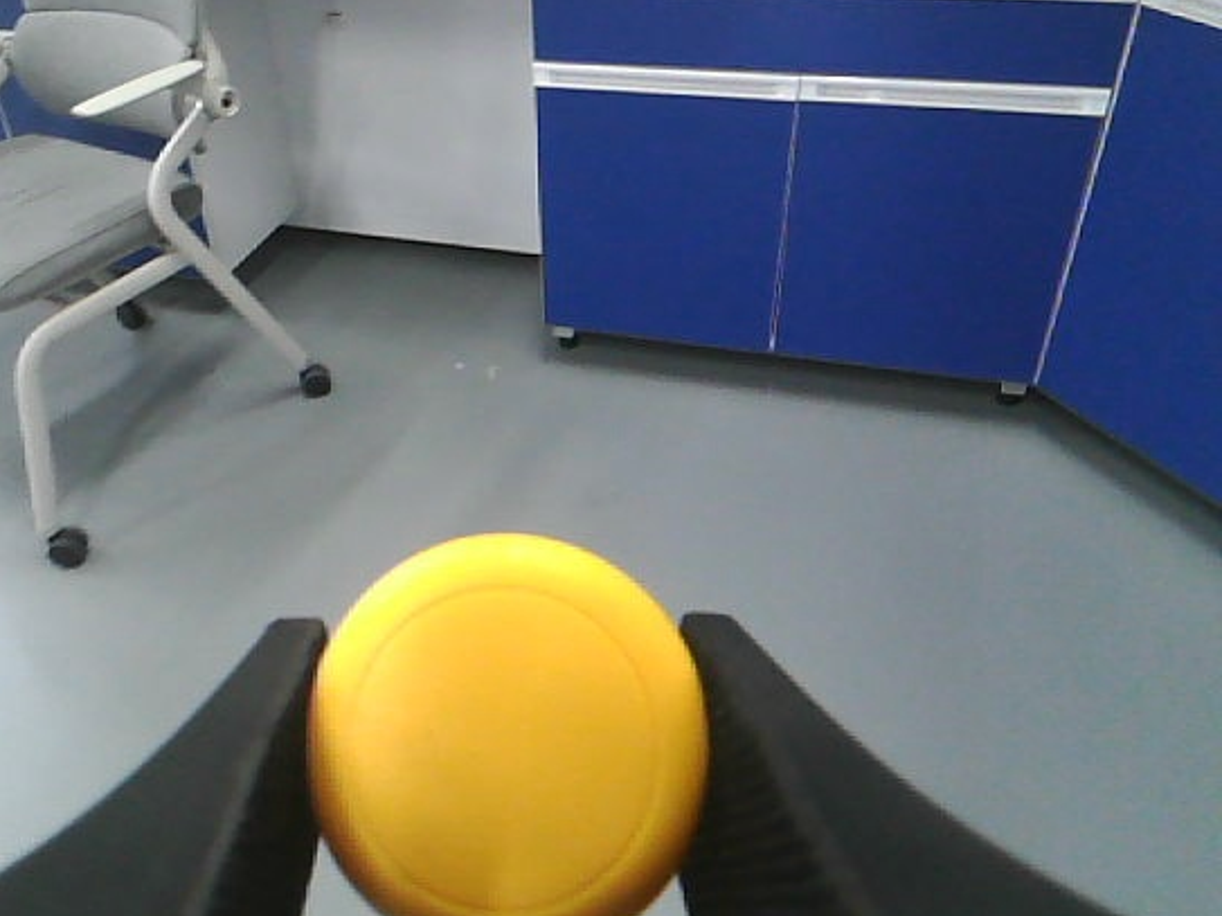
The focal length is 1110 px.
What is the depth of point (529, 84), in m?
2.05
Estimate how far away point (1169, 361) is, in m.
1.50
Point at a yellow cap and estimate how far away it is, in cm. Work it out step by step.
Position in the image: (509, 750)
Edge pixels: (311, 747), (705, 747)
Size in the image = 705 - 311 = 394 px
Real size: about 3.5 cm
Depth = focal length * real size / size in the image = 1110 * 3.5 / 394 = 9.9 cm
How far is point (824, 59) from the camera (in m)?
1.54
